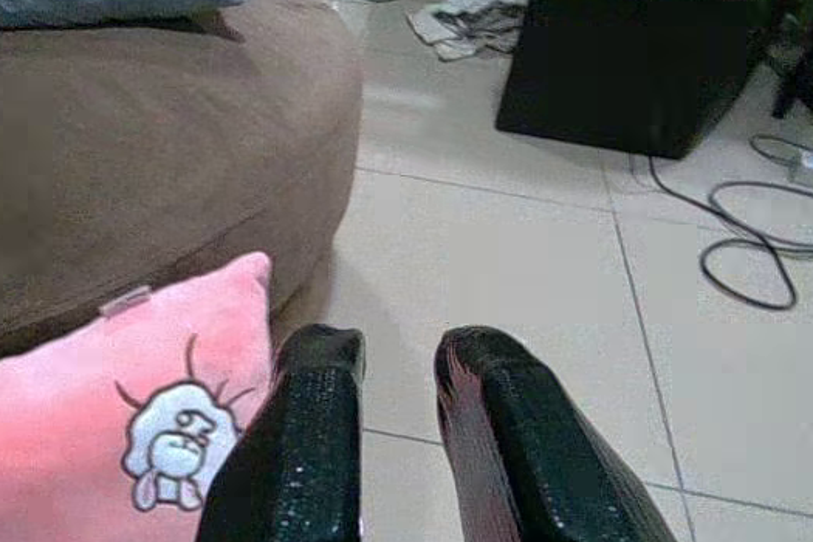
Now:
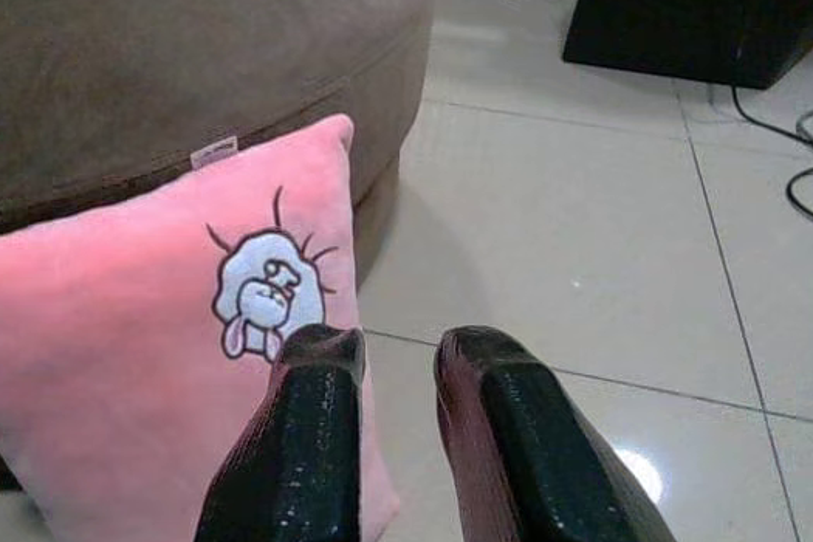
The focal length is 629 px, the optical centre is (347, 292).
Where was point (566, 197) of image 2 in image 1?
[496, 271]
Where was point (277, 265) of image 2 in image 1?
[190, 415]
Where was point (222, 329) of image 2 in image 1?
[132, 484]
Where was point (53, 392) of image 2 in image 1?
out of view
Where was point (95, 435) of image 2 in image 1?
out of view
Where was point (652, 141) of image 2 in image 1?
[578, 212]
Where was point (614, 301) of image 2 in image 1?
hidden
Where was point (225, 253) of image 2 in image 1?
[135, 410]
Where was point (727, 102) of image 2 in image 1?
[645, 173]
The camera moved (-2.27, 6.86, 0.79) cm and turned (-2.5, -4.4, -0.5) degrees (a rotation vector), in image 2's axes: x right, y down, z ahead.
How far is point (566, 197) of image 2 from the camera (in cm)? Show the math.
Match in image 1: (496, 271)
Lens distortion: small
Without the rotation = (496, 271) rotated by (2.5, 4.4, 0.5) degrees = (549, 244)
Shift in y = 244 - 197 = 47 px
Pixels from centre = 244 - 292 = -48 px
Depth = (focal length · move down - pixels from centre · move ahead) / shift = (629 · 6.86 - (-48) · 0.79) / 47 = (4314.94 - (-37.92)) / 47 = 4352.86 / 47 = 92.6 cm
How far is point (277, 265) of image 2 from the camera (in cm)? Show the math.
Match in image 1: (190, 415)
Lens distortion: small
Without the rotation = (190, 415) rotated by (2.5, 4.4, 0.5) degrees = (240, 384)
Shift in y = 384 - 265 = 119 px
Pixels from centre = 384 - 292 = 92 px
Depth = (focal length · move down - pixels from centre · move ahead) / shift = (629 · 6.86 - 92 · 0.79) / 119 = (4314.94 - 72.68) / 119 = 4242.26 / 119 = 35.6 cm
